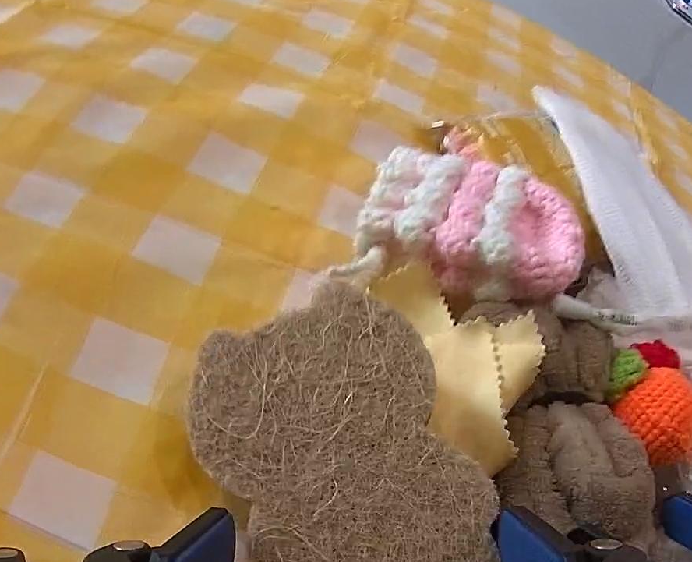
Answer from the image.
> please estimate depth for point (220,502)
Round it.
20 centimeters
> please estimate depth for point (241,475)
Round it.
17 centimeters
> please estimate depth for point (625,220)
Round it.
28 centimeters
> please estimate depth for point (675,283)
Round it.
27 centimeters
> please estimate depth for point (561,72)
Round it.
49 centimeters
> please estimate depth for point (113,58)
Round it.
31 centimeters
